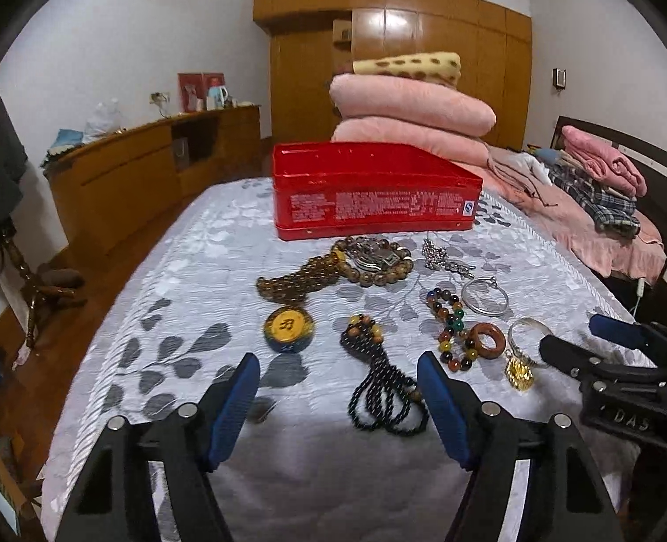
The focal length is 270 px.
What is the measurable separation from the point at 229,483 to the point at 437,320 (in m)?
0.17

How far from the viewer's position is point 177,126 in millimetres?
1524

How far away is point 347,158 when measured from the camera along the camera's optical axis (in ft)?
1.48

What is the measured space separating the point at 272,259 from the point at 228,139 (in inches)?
91.70

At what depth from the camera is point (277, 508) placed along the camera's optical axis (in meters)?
0.08

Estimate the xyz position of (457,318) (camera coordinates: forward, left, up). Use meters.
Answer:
(0.174, -0.087, -0.033)

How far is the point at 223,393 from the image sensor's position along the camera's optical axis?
7.4 cm

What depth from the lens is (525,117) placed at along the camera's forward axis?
7.828ft

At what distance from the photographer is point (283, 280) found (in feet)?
0.65

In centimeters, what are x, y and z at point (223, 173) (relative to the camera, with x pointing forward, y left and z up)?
(203.2, 92.4, 82.8)

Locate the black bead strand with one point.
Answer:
(382, 393)

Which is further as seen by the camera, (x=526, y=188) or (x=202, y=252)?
(x=526, y=188)

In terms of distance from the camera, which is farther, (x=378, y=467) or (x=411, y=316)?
(x=411, y=316)

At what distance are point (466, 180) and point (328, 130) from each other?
12.358ft

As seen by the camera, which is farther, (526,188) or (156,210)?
(156,210)

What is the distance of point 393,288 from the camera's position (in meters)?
0.21

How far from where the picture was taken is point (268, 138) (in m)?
3.58

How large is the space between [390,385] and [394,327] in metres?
0.05
